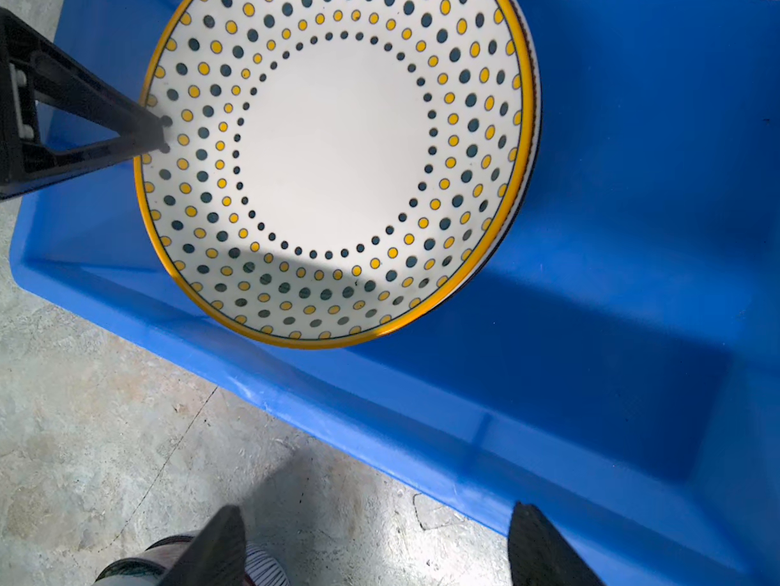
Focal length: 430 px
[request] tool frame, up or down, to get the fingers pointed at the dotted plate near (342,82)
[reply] Up.
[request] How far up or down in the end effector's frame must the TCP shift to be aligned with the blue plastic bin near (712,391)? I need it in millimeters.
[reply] Down: 43 mm.
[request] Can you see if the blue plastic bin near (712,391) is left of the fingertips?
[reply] No.
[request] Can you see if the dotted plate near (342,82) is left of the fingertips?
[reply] Yes.
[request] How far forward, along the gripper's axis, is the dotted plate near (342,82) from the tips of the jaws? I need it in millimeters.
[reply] 195 mm.
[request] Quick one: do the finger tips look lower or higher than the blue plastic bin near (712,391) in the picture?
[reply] Lower.
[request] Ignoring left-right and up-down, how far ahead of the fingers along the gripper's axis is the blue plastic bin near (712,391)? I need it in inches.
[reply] 3.6 in.
